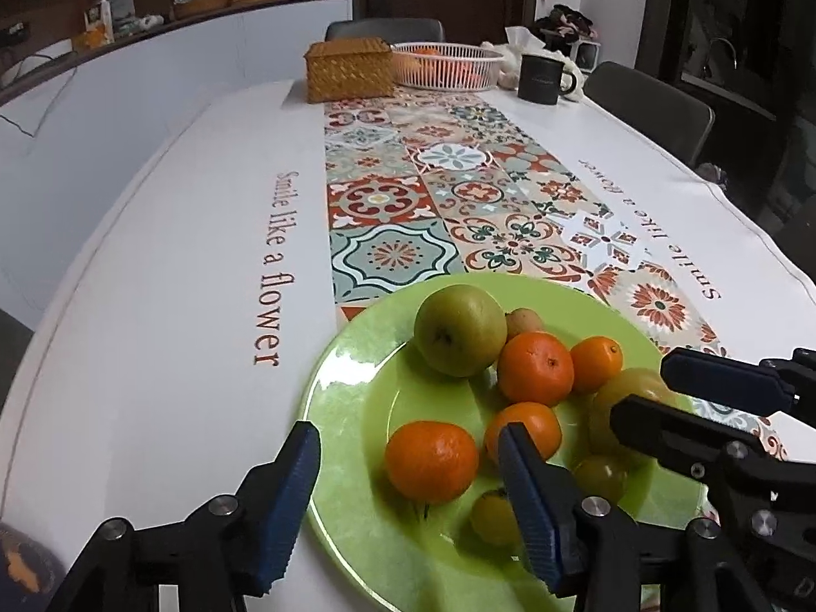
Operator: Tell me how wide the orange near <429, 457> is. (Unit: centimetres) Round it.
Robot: 4 cm
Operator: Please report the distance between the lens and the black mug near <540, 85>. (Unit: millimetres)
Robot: 626 mm
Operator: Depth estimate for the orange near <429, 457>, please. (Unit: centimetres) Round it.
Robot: 15 cm
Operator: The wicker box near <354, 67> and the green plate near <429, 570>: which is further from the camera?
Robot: the wicker box
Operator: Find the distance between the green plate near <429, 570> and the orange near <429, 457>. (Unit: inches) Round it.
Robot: 2 in
